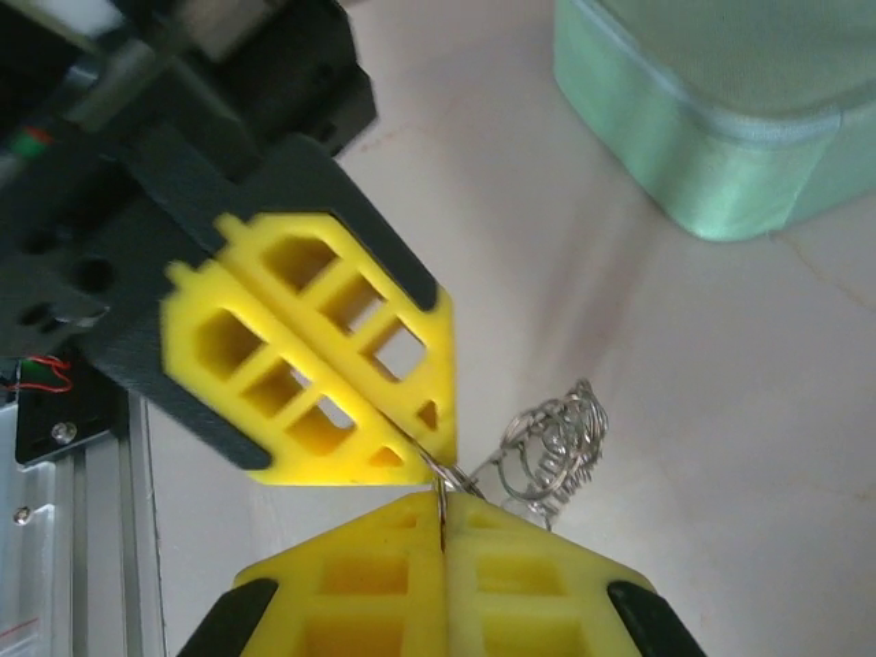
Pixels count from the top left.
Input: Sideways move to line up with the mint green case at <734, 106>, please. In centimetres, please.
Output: right: 14.6cm
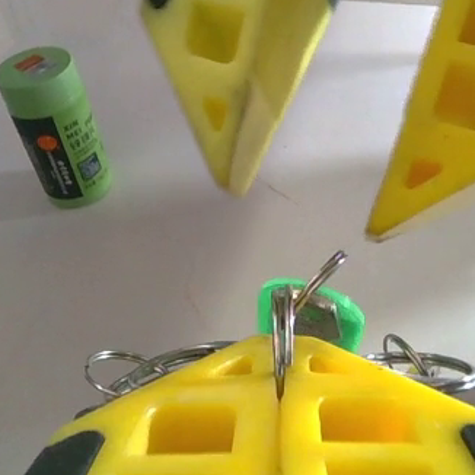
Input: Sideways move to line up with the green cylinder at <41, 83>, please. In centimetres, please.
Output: left: 14.6cm
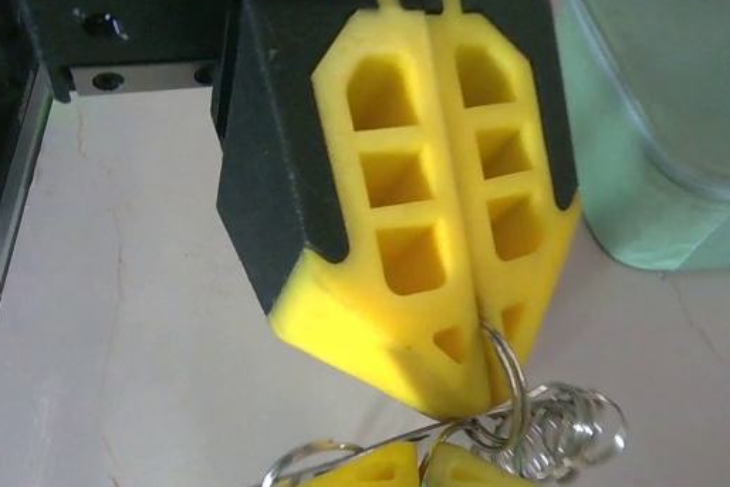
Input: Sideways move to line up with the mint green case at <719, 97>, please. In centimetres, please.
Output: right: 20.0cm
